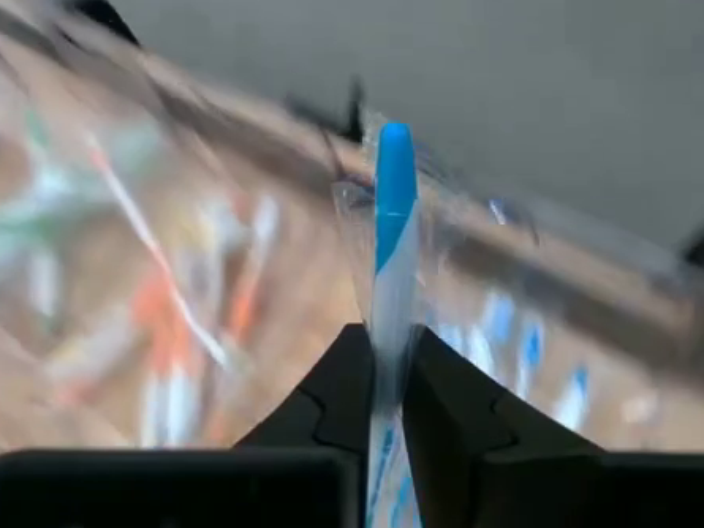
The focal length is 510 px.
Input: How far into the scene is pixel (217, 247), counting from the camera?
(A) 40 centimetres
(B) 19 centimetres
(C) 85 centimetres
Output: A
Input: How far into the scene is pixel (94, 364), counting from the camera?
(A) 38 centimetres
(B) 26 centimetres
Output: A
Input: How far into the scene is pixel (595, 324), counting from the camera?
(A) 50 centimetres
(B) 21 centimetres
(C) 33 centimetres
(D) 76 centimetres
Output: C
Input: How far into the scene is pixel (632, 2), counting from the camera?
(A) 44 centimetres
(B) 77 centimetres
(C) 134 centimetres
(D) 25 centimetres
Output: A
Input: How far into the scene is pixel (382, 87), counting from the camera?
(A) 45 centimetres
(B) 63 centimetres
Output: A
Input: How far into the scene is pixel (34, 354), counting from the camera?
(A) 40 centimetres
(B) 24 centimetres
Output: A
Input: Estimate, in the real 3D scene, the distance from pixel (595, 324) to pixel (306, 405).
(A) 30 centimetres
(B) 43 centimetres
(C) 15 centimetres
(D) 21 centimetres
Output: A
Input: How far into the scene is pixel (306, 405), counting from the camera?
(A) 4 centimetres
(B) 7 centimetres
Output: B
